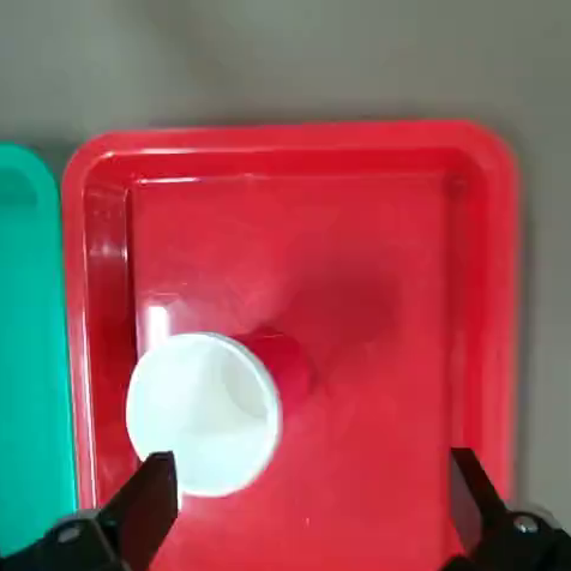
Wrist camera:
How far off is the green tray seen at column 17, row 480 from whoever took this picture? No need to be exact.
0.33m
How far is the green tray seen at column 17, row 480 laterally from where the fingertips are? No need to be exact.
left by 0.22m
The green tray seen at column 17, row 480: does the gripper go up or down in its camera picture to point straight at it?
down
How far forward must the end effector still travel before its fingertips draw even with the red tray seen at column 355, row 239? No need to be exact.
0.15m
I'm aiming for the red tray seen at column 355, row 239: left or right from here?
right
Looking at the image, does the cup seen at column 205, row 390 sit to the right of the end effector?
no
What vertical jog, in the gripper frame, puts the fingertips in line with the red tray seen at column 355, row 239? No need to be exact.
up by 0.07m
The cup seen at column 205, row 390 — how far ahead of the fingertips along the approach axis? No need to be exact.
0.04m
